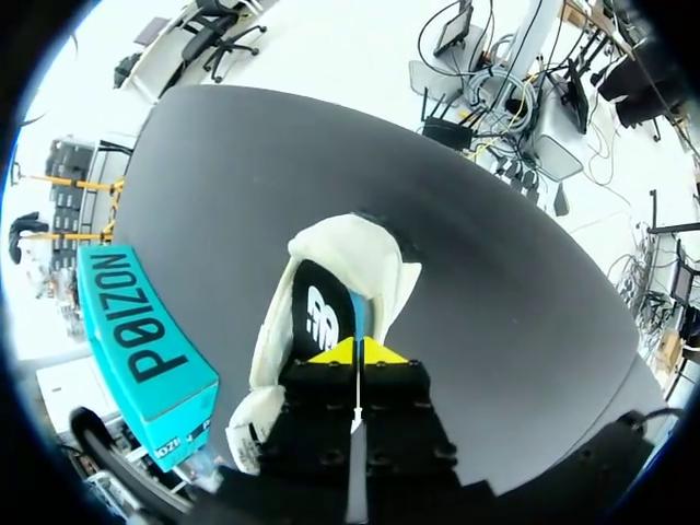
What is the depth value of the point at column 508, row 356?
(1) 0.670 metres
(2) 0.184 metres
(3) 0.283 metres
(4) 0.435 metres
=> 2
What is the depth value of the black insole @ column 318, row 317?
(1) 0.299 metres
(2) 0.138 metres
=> 2
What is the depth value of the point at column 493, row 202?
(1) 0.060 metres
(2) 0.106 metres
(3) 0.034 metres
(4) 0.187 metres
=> 4
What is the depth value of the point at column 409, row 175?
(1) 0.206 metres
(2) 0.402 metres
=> 1
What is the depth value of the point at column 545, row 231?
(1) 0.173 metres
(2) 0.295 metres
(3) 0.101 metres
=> 1
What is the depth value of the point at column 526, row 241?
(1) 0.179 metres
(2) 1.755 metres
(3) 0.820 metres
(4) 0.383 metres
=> 1
